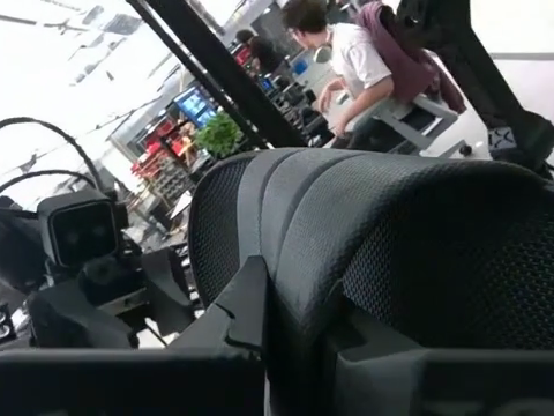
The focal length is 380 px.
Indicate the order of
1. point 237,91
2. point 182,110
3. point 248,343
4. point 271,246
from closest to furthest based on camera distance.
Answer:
point 248,343, point 271,246, point 237,91, point 182,110

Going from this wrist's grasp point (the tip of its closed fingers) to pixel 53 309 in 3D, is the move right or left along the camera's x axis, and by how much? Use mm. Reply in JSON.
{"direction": "left", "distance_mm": 119}

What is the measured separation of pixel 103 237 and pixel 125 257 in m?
0.02

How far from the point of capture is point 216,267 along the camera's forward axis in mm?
138

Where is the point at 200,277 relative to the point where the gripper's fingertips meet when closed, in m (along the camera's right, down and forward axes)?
(-0.030, 0.007, 0.031)

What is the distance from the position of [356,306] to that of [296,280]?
0.01 metres

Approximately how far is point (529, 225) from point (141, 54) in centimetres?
501.5

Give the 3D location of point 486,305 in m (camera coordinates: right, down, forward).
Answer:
(0.059, 0.028, 0.110)

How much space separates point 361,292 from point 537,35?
386.1 centimetres

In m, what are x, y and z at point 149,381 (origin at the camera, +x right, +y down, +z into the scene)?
(-0.012, 0.016, 0.033)

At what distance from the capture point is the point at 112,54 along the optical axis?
4.31 meters

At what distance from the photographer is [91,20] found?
13.681ft

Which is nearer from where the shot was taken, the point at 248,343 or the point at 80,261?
the point at 248,343

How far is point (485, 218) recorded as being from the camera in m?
0.11

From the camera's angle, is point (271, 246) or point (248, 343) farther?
point (271, 246)

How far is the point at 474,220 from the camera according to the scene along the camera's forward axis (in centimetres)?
10.7

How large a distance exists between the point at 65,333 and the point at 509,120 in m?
0.61

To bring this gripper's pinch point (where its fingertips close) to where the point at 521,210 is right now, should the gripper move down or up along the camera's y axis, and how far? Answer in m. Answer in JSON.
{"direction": "up", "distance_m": 0.019}

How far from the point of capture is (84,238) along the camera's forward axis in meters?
0.24

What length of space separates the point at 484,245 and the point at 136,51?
5024 mm

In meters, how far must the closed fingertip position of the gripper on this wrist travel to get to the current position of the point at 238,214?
0.03

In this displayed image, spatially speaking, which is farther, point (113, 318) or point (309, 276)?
point (113, 318)

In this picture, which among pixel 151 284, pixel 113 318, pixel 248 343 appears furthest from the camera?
pixel 151 284

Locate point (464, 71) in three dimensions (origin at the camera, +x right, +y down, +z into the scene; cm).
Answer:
(26.6, -19.6, 55.7)

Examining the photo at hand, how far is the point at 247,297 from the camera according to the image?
7.7 centimetres

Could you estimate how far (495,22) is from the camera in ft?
12.55

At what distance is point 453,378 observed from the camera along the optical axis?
0.04m
